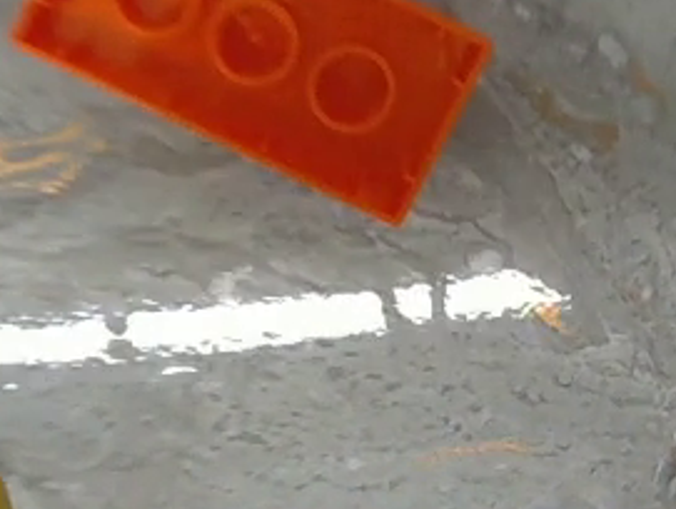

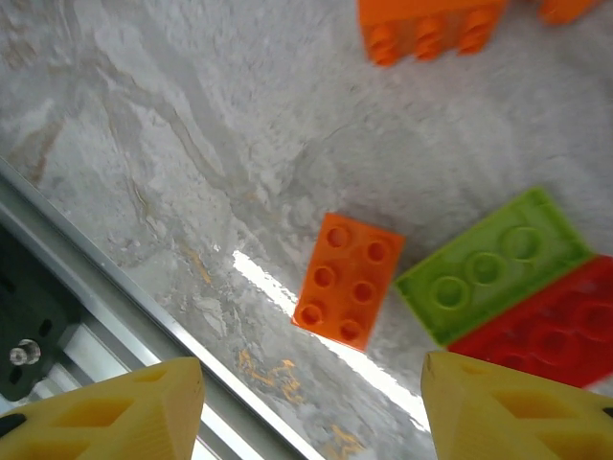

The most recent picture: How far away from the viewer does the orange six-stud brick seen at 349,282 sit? approximately 14.4 cm
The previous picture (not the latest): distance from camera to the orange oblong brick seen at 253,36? approximately 14.3 cm
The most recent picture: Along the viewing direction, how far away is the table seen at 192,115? approximately 17.9 cm
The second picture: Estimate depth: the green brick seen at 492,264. approximately 13.9 cm
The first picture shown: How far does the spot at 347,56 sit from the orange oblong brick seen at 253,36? approximately 1.4 cm
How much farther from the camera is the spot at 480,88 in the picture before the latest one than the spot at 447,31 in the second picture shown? 2.3 cm
